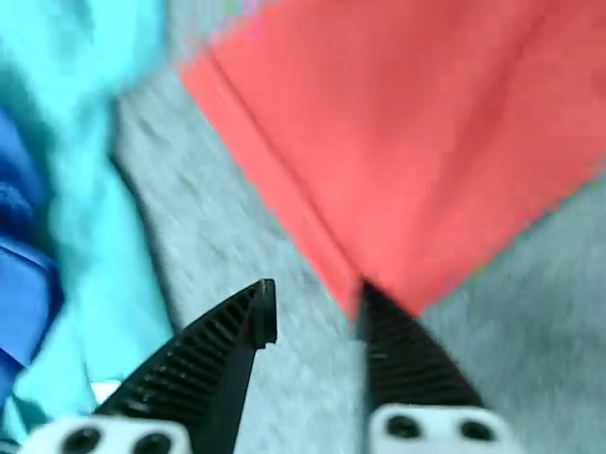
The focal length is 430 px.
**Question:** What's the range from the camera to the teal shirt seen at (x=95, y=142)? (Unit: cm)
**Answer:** 21.0 centimetres.

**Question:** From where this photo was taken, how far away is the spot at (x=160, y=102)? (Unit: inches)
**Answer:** 8.4 inches.

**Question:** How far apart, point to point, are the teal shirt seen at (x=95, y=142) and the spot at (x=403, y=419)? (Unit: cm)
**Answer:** 19.1 centimetres.

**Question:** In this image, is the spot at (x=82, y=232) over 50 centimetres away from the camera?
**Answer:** No.

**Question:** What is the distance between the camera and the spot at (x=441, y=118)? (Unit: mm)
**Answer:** 194 millimetres.

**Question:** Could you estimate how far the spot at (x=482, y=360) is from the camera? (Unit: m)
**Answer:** 0.214 metres.

